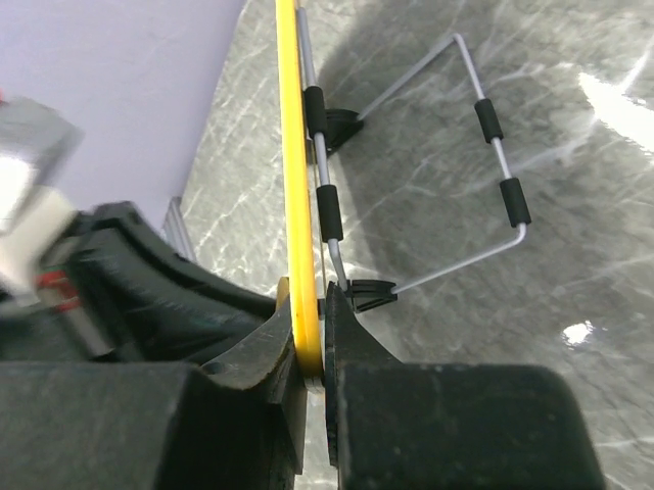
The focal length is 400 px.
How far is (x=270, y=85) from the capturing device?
0.459 m

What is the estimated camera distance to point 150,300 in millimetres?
185

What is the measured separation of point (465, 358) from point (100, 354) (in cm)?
20.6

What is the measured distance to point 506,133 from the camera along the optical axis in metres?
0.238

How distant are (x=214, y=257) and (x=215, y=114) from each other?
0.209 meters

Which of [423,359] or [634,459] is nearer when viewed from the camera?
[634,459]

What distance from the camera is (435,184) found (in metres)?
0.277

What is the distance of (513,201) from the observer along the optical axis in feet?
0.745

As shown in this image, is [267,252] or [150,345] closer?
[150,345]

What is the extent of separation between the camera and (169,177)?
694mm

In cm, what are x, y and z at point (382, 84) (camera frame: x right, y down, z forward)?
(3.8, -12.7, 31.9)

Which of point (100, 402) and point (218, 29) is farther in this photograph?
point (218, 29)

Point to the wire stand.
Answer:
(491, 153)

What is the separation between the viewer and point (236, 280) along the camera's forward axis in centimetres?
52.2

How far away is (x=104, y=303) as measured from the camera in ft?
0.578

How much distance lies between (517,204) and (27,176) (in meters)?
0.226

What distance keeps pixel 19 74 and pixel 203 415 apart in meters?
0.641

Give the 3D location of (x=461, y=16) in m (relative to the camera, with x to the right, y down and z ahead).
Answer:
(0.083, -0.150, 0.263)
